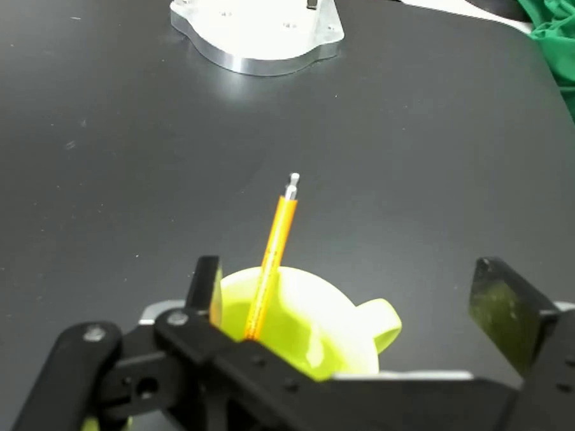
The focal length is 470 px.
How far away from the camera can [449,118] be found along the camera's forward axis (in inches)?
18.91

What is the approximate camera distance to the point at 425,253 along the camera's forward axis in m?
0.367

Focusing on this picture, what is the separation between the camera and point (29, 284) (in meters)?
0.295

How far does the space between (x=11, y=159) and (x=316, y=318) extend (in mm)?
287

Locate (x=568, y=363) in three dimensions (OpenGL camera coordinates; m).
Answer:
(0.054, -0.029, -0.094)

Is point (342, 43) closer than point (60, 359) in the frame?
No

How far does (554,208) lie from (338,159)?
0.194 metres

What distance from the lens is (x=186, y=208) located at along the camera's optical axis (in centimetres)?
35.5

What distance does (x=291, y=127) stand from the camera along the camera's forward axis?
433mm

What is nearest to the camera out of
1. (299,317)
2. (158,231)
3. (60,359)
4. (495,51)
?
(60,359)

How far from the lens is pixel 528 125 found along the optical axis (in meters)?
0.494

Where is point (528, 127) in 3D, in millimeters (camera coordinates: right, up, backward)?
(245, 90, -492)

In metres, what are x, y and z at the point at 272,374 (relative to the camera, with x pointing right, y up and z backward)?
(-0.003, -0.030, -0.088)

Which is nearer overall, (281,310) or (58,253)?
(281,310)

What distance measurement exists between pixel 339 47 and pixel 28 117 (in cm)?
33.0

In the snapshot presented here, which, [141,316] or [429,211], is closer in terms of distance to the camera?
[141,316]

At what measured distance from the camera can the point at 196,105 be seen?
431 mm

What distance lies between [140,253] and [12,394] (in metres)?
0.114

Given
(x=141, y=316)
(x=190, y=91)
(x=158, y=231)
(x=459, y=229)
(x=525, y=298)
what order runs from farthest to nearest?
(x=190, y=91)
(x=459, y=229)
(x=158, y=231)
(x=141, y=316)
(x=525, y=298)

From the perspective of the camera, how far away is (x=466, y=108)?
0.496 meters

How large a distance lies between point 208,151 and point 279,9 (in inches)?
8.86

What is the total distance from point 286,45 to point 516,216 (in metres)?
0.272

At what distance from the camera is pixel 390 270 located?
352 millimetres
